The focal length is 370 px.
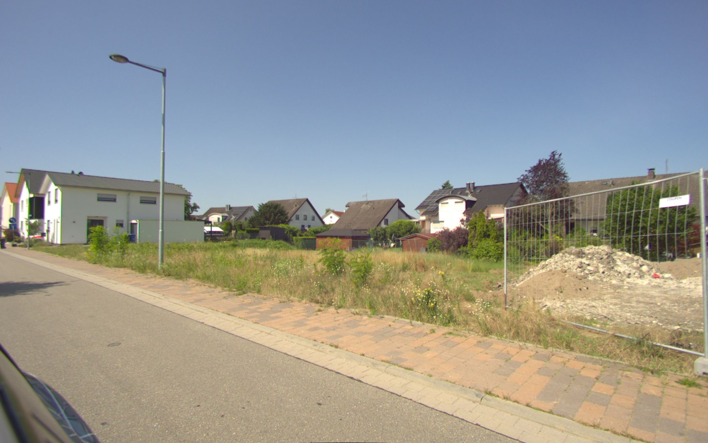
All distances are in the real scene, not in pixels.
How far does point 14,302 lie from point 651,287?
604 inches

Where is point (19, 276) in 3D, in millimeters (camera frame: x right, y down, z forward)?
(-11045, 1838, 12354)

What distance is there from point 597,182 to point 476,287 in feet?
140

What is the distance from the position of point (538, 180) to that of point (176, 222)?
3646 centimetres

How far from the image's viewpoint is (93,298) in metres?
7.85

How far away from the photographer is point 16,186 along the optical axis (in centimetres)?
5143

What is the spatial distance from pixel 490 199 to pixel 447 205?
6305 millimetres

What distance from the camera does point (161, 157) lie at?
11.7 metres

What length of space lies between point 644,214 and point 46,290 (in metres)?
31.8

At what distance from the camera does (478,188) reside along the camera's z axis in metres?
61.0

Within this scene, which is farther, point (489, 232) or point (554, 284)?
point (489, 232)

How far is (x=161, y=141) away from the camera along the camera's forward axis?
11.8m

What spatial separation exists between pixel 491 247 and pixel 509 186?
29799mm

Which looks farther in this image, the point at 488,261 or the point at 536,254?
the point at 536,254

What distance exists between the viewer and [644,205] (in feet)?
83.1

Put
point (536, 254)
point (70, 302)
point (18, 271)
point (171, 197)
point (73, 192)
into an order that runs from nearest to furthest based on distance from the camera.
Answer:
point (70, 302), point (18, 271), point (536, 254), point (73, 192), point (171, 197)

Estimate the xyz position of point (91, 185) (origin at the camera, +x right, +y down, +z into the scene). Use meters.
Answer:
(-26.69, -3.53, 38.19)

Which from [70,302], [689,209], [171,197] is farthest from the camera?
[171,197]

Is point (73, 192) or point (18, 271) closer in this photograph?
point (18, 271)

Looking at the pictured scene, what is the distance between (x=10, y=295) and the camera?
846 centimetres

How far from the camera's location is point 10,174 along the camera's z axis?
30.6 metres

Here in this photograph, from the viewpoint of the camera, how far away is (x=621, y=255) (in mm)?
16337

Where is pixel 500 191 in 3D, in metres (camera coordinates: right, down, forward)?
(23.56, -4.39, 56.91)
